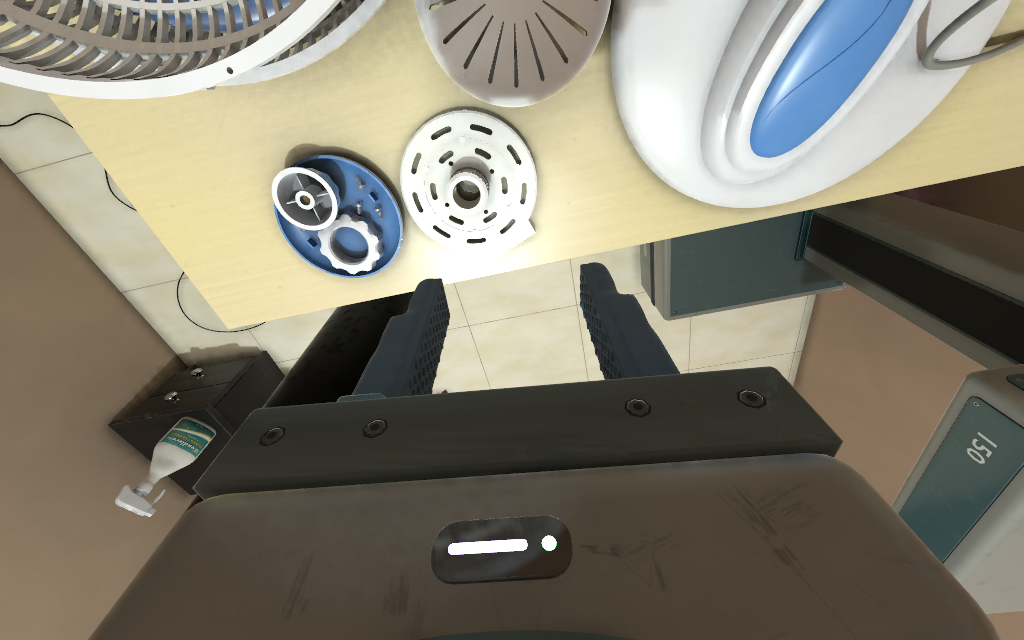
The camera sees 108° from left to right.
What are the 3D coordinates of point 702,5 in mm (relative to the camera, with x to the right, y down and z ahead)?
(123, -203, 241)

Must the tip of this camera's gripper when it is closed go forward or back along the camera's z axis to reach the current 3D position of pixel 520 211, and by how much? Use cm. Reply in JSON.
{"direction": "forward", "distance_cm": 17.0}

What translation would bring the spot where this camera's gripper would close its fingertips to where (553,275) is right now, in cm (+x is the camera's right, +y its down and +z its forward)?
(14.0, -13.8, 110.4)

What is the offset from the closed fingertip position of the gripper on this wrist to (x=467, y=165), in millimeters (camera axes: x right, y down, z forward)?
(-38, -117, 149)

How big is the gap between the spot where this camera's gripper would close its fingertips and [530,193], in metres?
0.189

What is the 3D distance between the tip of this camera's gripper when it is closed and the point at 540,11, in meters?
0.131

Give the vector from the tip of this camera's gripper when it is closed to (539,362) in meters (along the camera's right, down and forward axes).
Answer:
(0.108, 0.180, 1.309)

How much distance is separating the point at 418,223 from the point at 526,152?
0.114 meters

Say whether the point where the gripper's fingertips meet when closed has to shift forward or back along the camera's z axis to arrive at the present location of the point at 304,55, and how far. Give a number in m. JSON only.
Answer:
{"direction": "forward", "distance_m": 0.060}

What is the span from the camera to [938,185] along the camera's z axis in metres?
0.852

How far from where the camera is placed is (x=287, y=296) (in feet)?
1.270

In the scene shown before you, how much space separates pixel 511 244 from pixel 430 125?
0.118 metres

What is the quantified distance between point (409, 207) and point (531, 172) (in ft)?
0.365

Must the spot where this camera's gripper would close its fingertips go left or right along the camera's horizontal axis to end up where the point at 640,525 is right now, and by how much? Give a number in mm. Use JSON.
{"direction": "right", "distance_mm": 17}

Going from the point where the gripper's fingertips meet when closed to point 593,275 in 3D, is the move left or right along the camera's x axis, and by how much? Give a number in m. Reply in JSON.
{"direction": "right", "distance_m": 0.032}

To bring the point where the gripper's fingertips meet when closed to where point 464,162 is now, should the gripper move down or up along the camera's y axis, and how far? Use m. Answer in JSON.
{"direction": "up", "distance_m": 0.119}

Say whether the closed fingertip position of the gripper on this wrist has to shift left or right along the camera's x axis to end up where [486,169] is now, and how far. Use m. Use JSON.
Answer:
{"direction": "left", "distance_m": 0.022}

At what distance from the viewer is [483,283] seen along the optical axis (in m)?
1.282

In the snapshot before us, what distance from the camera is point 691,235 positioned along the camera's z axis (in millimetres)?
932

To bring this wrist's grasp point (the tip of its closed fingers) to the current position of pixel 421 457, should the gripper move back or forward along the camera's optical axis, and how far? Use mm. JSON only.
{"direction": "back", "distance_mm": 98}
